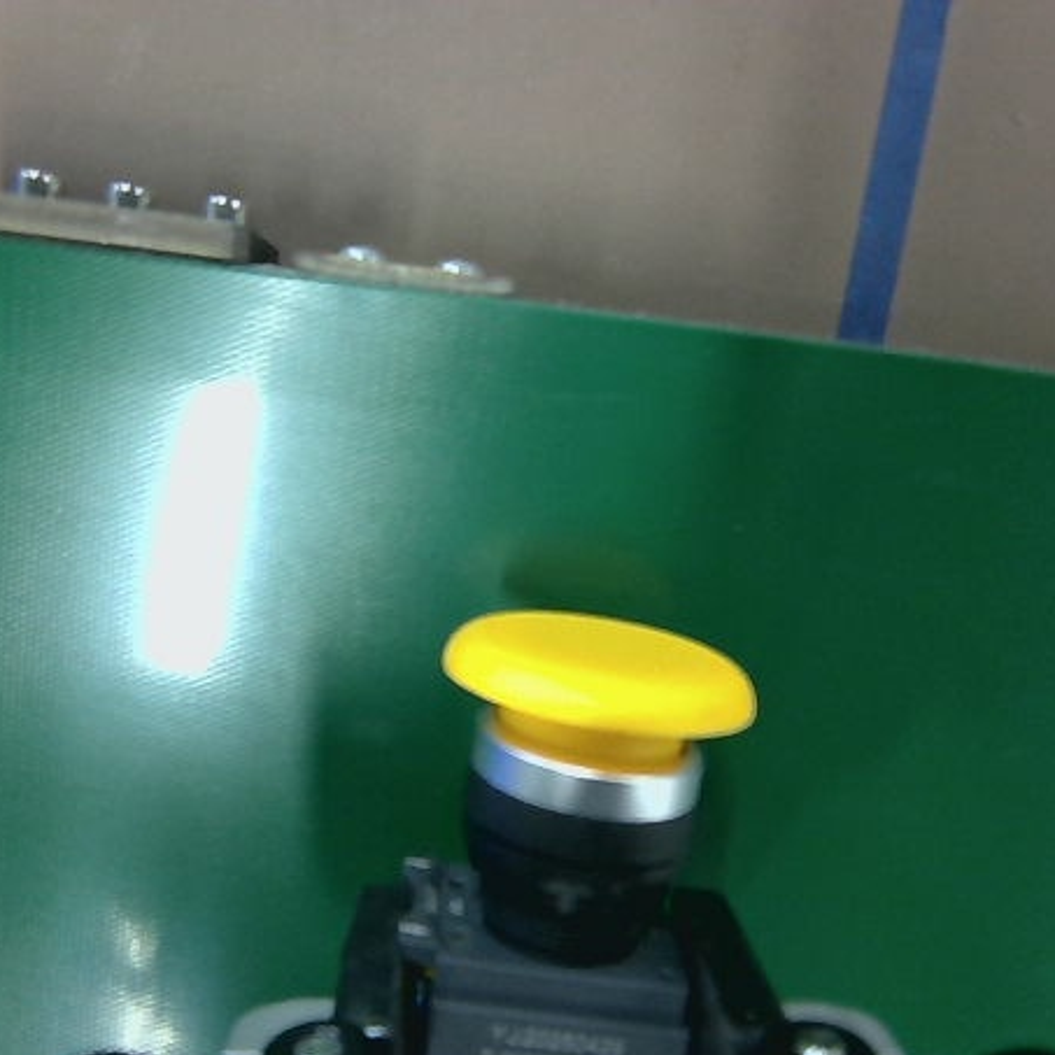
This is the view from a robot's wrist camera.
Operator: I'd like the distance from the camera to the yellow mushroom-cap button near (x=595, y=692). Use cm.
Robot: Roughly 13.4 cm.
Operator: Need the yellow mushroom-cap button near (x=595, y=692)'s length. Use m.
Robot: Roughly 0.041 m.
